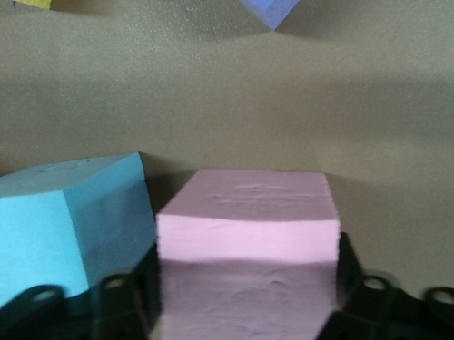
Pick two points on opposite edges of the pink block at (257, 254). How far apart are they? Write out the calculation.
Physical span ~ 6.3 cm
Opposite edges: (159, 254), (337, 254)
Span in the image = 337 - 159 = 178 px
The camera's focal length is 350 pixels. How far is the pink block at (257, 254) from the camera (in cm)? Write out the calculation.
Distance = focal length * physical span / span in the image = 350 * 6.3 / 178 = 12.4 cm
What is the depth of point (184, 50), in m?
0.171
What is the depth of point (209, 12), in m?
0.168
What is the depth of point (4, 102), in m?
0.179
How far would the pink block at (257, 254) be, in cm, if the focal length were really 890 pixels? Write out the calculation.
Distance = focal length * physical span / span in the image = 890 * 6.3 / 178 = 31.5 cm
